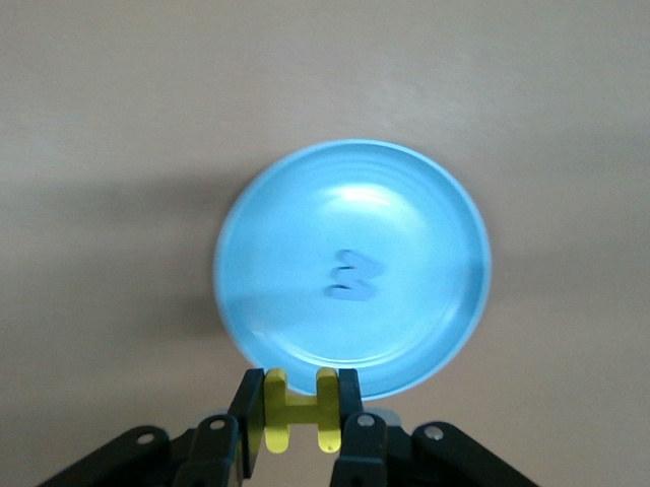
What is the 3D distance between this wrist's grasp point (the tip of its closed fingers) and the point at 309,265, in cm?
14.1

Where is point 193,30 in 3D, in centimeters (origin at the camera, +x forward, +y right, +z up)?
(26.6, -9.1, 14.6)

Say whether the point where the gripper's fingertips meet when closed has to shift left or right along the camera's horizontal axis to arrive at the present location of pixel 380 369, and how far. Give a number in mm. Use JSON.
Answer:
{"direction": "right", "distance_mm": 53}

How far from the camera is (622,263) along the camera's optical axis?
0.320m

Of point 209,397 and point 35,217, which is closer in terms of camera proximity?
point 35,217

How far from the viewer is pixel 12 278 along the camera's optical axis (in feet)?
0.969

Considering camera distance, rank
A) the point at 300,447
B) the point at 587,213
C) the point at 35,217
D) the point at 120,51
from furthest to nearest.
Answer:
the point at 300,447, the point at 587,213, the point at 35,217, the point at 120,51

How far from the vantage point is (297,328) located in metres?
0.307

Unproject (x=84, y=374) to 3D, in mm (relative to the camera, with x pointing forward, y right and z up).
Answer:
(315, -196, -105)

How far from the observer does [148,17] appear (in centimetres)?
26.3

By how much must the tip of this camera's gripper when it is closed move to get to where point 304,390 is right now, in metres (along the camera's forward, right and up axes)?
(0.139, -0.007, -0.052)

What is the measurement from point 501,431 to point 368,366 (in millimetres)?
145

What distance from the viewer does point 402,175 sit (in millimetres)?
282

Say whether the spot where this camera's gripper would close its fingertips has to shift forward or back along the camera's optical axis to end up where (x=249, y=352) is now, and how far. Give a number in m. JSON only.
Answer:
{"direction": "forward", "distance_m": 0.128}

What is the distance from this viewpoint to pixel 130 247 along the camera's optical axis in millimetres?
295

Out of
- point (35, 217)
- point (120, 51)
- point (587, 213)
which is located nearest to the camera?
point (120, 51)

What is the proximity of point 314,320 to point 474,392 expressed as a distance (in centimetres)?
15.7

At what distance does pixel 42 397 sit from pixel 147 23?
301 mm

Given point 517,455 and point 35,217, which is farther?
point 517,455

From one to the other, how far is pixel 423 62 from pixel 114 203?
24.6 centimetres

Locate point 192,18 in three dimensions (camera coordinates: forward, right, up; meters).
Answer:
(0.264, -0.091, 0.154)

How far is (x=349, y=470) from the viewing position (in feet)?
0.289

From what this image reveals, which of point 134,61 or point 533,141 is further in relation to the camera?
point 533,141

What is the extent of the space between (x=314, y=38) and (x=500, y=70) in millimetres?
136

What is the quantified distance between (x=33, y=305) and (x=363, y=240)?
0.259m

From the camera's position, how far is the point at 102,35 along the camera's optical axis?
263mm

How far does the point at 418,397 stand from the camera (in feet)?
1.104
